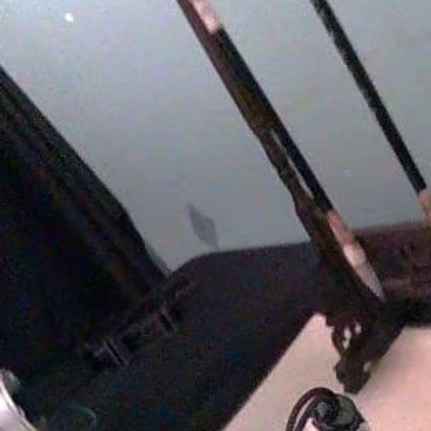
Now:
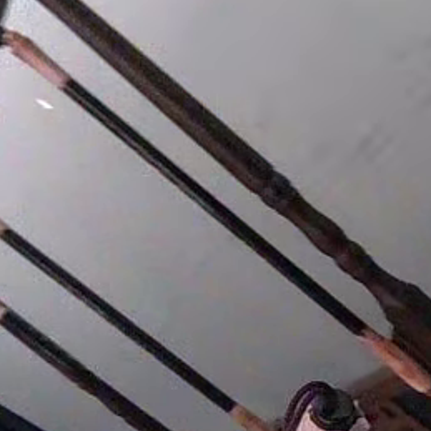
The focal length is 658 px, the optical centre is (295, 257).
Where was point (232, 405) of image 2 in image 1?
[423, 187]
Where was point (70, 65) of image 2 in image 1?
out of view
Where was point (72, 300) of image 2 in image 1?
[198, 55]
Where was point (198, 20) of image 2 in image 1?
out of view
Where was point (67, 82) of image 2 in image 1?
out of view
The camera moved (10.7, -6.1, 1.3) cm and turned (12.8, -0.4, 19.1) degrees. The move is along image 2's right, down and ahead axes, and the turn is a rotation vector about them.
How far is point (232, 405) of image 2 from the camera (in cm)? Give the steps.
Match in image 1: (423, 187)
Lens distortion: small
With the camera's turn undone = (423, 187) rotated by (-12.8, 0.4, -19.1) degrees = (421, 293)
Disparity in x = 421 − 232 = 189 px
Pixels from centre = 421 − 295 = 126 px
Depth = (focal length × move right − pixels from centre × move ahead) ÷ disparity = (658 × 10.7 − 126 × 1.3) ÷ 189 = (7040.6 − 163.8) ÷ 189 = 6876.8 ÷ 189 = 36.4 cm
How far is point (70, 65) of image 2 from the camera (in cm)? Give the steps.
Match in image 1: out of view, so can't triangulate
Depth by eye ≈ 47.3 cm
